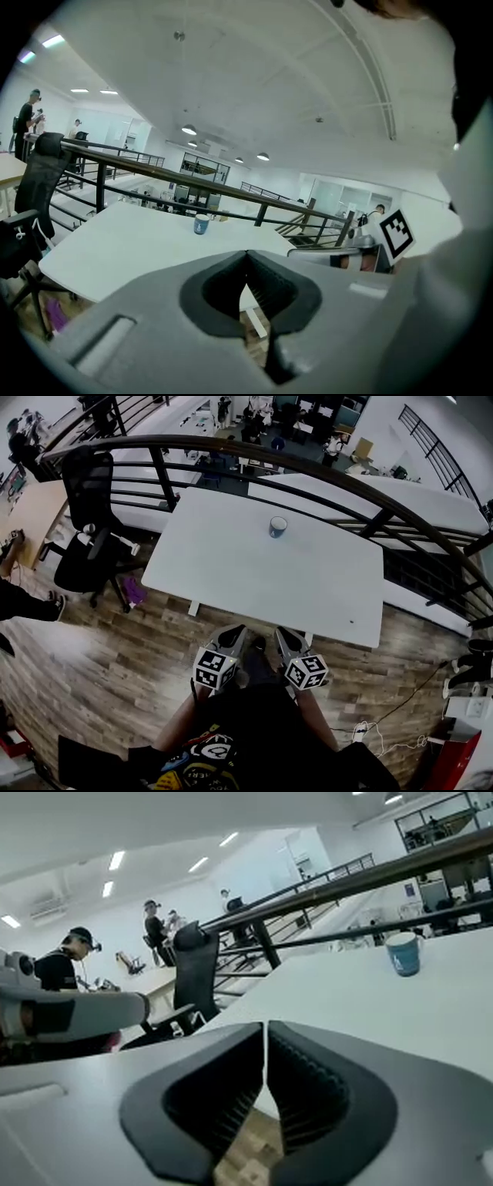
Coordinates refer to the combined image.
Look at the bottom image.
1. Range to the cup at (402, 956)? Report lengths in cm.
Approximately 44.4cm.
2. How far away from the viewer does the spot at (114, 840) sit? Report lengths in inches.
Approximately 74.6in.
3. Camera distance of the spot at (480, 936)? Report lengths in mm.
Approximately 416mm.
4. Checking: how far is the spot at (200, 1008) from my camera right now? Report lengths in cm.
Approximately 146.2cm.
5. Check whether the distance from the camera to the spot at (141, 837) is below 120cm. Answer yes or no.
No.
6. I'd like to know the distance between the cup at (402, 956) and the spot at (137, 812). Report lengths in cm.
Approximately 283.1cm.
